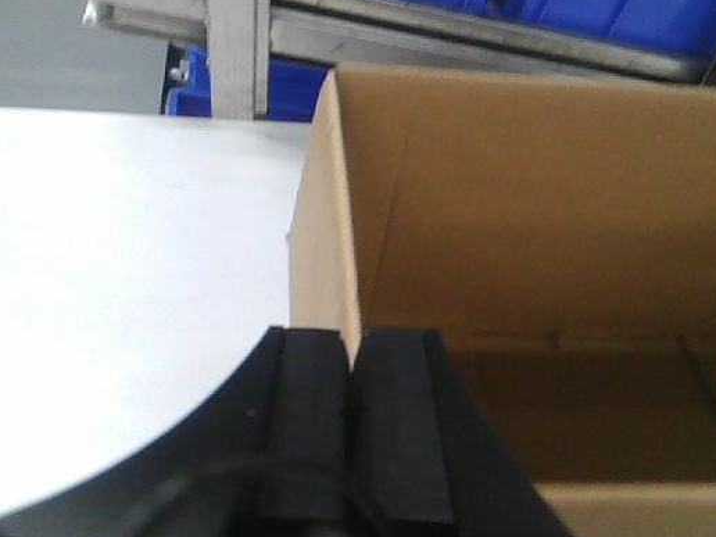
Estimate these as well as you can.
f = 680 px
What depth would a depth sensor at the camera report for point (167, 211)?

Point (167, 211) sits about 678 mm away.

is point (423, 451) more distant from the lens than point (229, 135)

Nope

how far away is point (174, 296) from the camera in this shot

Estimated at 607 mm.

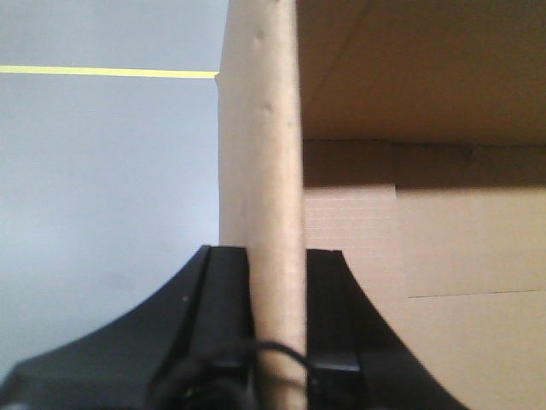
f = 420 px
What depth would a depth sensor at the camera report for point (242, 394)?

Point (242, 394) sits about 69 mm away.

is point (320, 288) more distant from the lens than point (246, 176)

Nope

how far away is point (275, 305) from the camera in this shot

Estimated at 83 mm.

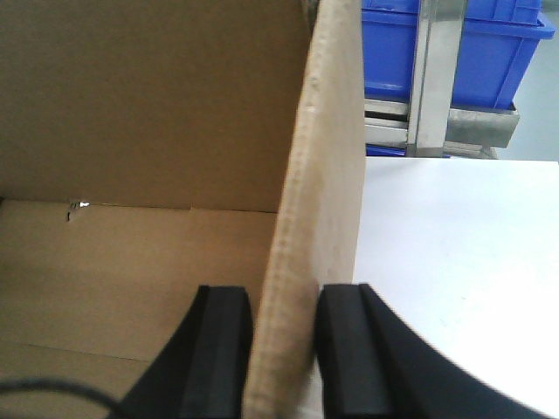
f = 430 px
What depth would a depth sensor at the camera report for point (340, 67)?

Point (340, 67) sits about 128 mm away.

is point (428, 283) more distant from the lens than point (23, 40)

Yep

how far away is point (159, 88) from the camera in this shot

Estimated at 223 mm.

